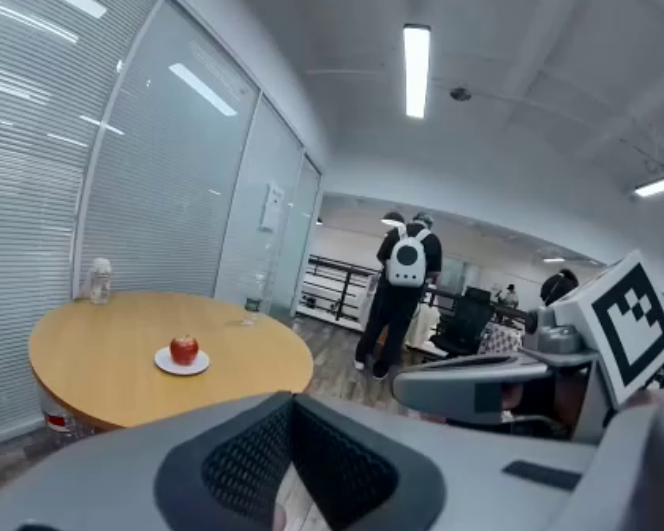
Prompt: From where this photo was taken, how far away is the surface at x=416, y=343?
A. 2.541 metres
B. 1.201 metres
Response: A. 2.541 metres

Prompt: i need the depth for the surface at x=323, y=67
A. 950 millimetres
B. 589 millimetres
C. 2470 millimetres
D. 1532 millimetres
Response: C. 2470 millimetres

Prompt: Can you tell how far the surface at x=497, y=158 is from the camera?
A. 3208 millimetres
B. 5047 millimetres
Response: A. 3208 millimetres

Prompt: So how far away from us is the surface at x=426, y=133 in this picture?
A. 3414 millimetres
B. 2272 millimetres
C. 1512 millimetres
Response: A. 3414 millimetres

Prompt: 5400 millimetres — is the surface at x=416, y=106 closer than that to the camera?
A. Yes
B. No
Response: A. Yes

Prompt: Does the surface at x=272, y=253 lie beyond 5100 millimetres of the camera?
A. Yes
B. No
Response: B. No

